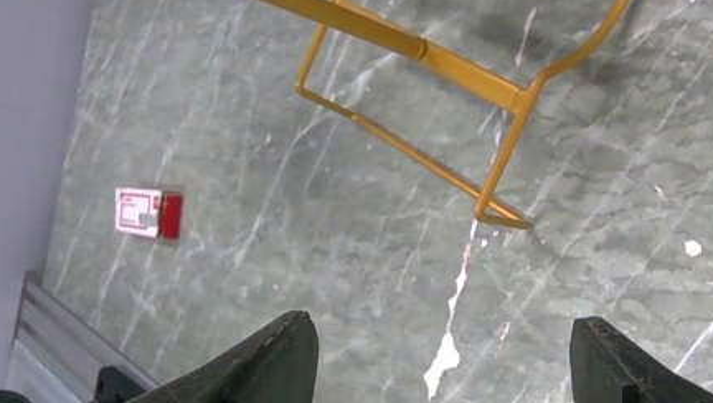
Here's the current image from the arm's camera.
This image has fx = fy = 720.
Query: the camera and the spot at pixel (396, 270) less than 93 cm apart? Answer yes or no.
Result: yes
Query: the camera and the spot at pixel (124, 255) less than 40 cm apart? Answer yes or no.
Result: no
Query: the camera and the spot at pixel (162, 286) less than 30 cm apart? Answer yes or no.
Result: no
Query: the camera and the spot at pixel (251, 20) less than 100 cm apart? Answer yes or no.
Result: yes
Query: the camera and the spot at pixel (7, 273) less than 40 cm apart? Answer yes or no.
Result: no
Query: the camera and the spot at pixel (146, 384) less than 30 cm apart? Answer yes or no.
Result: no
